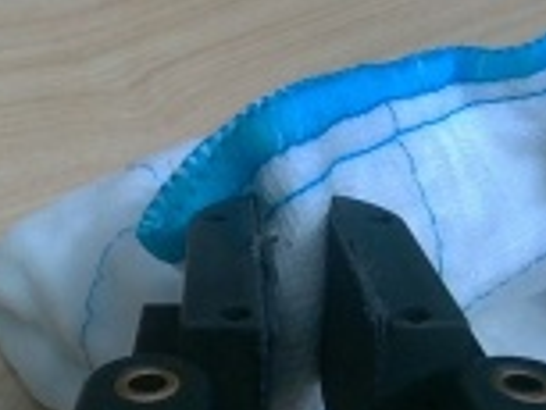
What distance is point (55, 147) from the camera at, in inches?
7.6

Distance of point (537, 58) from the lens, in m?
0.153

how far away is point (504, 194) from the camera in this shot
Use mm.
145

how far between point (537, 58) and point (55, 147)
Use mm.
113

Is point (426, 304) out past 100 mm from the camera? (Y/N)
N

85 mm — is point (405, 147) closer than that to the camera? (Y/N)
N

